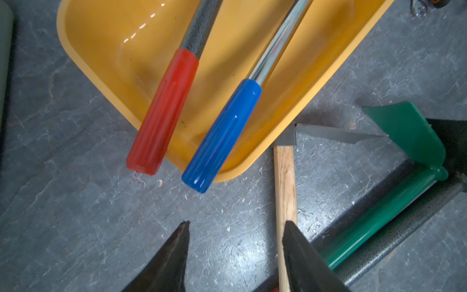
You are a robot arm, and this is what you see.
<question>The red grip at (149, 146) sits toward which compass direction, east or west, if this photo was taken with the camera level and looking north?</question>
<answer>West</answer>
<question>If this photo were turned upside down, would the wooden handle show up to the left or right of the red grip?</question>
<answer>Left</answer>
<question>Does the red grip fail to be nearer the lens than the wooden handle?</question>
<answer>No</answer>
<question>Dragging both straight at the camera, does the red grip reach it after the wooden handle?</question>
<answer>No</answer>
